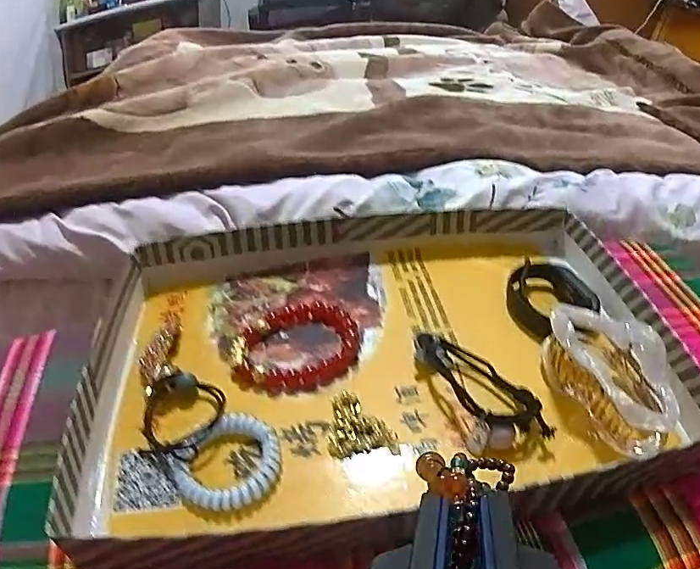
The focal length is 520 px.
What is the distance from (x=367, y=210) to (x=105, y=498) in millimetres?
435

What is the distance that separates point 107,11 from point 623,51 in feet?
7.118

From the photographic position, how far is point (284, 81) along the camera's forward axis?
3.299 feet

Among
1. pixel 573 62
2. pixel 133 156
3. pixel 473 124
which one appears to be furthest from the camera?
pixel 573 62

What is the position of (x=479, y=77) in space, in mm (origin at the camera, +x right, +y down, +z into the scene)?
(276, -493, 1131)

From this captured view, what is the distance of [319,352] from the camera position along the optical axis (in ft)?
0.985

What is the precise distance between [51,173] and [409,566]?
759 mm

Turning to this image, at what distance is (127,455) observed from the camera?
0.249 meters

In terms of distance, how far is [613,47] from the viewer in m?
1.407

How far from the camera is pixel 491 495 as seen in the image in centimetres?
10.6

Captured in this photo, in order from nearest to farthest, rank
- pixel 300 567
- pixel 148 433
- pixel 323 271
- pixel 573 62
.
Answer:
pixel 300 567
pixel 148 433
pixel 323 271
pixel 573 62

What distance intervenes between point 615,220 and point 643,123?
0.477 metres

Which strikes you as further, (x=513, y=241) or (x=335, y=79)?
(x=335, y=79)

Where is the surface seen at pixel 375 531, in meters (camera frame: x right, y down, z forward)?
(0.007, 0.096, 0.190)

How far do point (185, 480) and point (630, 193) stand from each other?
2.115 ft

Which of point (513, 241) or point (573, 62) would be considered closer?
point (513, 241)

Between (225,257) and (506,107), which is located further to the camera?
(506,107)

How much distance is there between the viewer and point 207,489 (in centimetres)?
22.2

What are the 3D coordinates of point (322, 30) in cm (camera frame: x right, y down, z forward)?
(-13.8, -89.5, 169.5)

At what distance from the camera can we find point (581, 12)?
1717mm

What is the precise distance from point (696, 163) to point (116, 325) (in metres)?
0.901

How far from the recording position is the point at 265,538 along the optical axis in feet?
0.596

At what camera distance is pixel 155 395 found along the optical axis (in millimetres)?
273
